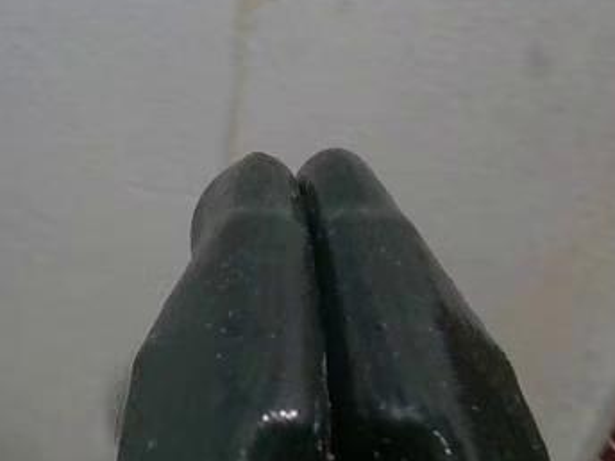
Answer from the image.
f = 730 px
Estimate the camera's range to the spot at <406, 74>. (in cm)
About 42.8 cm from the camera.
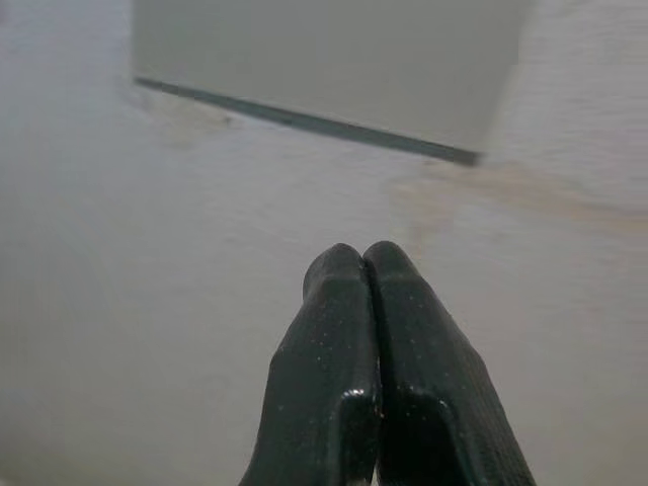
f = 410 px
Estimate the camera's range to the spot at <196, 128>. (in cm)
About 29.9 cm from the camera.
